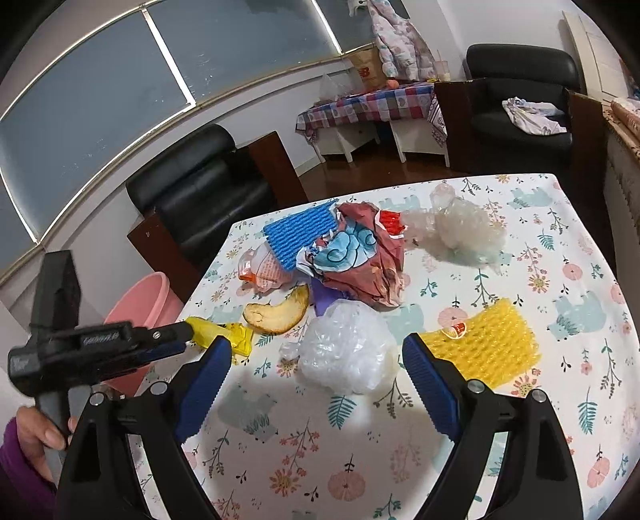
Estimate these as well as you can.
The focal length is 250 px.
How far is the spot at column 381, row 465 to the spot at column 256, row 100, in cm? Just the number.
Answer:
217.0
The spot at column 179, row 157 and the spot at column 381, row 465: which is further from the camera?
Answer:
spot at column 179, row 157
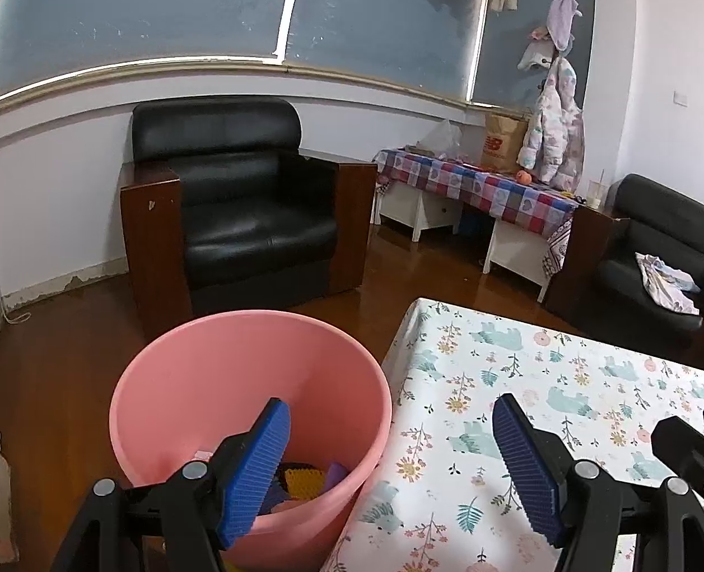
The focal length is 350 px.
How far is the spot at column 143, row 268 to the spot at column 611, row 83, in cm? Just the number.
Answer:
238.8
The spot at column 571, row 46 and the spot at column 414, row 368: which is further from the camera?
Answer:
spot at column 571, row 46
